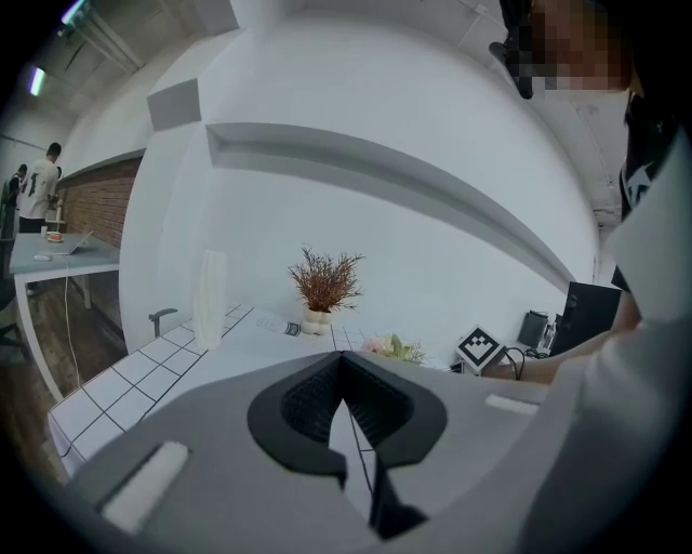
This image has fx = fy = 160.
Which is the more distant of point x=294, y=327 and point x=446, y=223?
Point x=446, y=223
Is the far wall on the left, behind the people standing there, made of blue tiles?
No, the wall there is made of reddish-brown brick.
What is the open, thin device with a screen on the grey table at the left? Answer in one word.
Laptop
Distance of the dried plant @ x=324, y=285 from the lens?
48.2 cm
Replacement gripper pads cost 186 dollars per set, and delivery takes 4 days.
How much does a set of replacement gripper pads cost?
A set of replacement gripper pads costs 186 dollars.
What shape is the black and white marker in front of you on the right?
The black and white marker is square.
